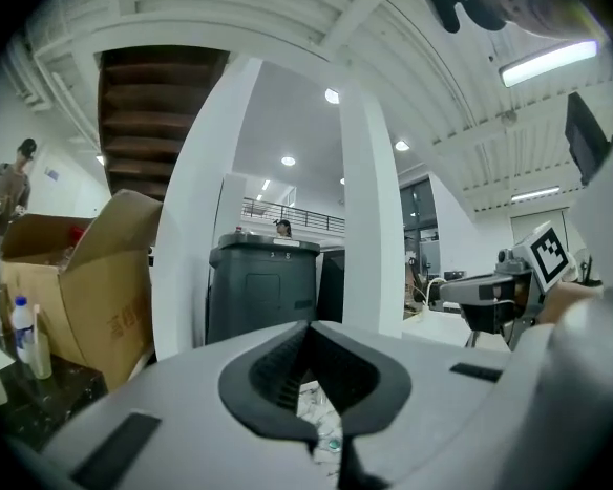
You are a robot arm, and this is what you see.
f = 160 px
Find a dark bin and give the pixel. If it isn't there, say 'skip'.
[263, 290]

